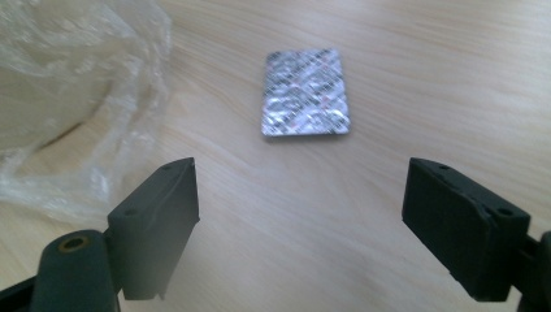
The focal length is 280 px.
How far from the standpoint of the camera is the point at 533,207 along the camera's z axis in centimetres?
15.3

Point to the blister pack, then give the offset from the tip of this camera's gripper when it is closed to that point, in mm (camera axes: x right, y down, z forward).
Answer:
(306, 94), offset (14, -52, 97)

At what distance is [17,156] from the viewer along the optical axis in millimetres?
199

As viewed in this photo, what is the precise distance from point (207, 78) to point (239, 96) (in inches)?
1.46

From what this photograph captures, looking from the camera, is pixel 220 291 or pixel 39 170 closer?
pixel 220 291

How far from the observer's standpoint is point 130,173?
0.620 feet

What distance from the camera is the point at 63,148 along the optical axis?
0.205 metres

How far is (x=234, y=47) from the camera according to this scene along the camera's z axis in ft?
0.832

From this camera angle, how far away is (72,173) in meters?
0.192

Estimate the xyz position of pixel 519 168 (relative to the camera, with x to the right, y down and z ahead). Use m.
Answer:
(0.145, 0.008, 0.167)

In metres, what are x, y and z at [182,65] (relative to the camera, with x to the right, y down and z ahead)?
(-0.081, -0.079, 0.247)

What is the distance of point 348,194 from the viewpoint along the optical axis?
0.547ft

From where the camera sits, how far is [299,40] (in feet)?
0.822

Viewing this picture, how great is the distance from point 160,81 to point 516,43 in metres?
0.291

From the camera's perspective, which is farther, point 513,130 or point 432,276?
point 513,130

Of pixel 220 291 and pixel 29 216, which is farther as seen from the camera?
pixel 29 216

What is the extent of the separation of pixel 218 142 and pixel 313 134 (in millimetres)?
66

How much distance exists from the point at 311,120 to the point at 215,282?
0.384 feet
